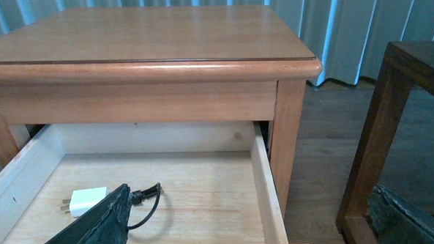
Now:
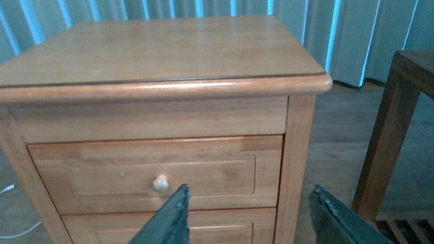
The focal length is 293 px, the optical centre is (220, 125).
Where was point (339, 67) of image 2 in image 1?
[335, 65]
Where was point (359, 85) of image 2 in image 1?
[354, 83]
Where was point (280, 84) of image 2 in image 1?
[269, 68]
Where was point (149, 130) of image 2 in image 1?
[135, 113]
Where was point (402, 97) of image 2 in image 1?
[394, 90]
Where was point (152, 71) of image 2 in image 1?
[139, 52]
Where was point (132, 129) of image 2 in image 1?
[117, 111]
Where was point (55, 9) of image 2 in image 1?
out of view
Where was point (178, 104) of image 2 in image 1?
[165, 86]
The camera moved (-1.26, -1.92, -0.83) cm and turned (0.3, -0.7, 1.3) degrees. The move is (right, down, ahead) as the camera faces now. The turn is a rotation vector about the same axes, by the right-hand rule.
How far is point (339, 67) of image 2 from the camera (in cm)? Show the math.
Match in image 1: (335, 65)
Lens distortion: small
Without the rotation = (335, 65) rotated by (-0.3, 0.7, -1.3) degrees = (338, 64)
Parallax in y = 64 - 67 = -3 px, too small to triangulate
Depth by eye: about 149.7 cm
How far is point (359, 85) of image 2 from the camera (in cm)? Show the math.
Match in image 1: (354, 83)
Lens distortion: small
Without the rotation = (354, 83) rotated by (-0.3, 0.7, -1.3) degrees = (357, 81)
Parallax in y = 81 - 85 = -4 px, too small to triangulate
Depth by eye: about 152.7 cm
